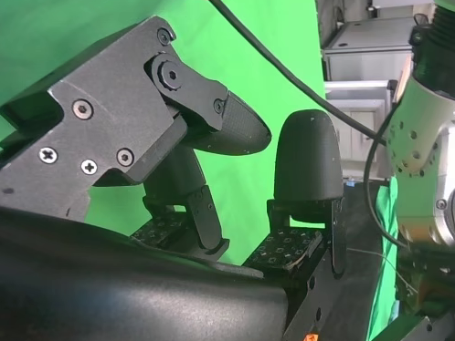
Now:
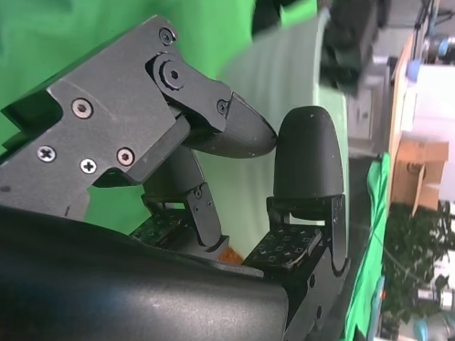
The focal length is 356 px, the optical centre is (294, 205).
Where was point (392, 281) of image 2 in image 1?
[405, 301]
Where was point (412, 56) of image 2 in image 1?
[411, 78]
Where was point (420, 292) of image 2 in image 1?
hidden
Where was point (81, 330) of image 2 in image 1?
on the gripper
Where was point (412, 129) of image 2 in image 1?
hidden
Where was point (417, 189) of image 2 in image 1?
hidden
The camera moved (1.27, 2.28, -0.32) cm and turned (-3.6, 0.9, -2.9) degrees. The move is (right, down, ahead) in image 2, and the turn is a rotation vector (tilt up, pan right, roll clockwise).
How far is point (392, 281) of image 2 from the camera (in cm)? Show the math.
Match in image 1: (405, 301)
Lens distortion: small
Corrected for the turn = (405, 301) rotated by (3.6, -0.9, 2.9) degrees = (393, 282)
Parallax in x = 393 − 392 = 1 px, too small to triangulate
Depth by eye ≈ 435.7 cm
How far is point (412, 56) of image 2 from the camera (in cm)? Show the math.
Match in image 1: (411, 78)
Lens distortion: small
Corrected for the turn = (411, 78) rotated by (3.6, -0.9, 2.9) degrees = (415, 59)
Parallax in x = 415 − 412 = 3 px, too small to triangulate
Depth by eye ≈ 220.3 cm
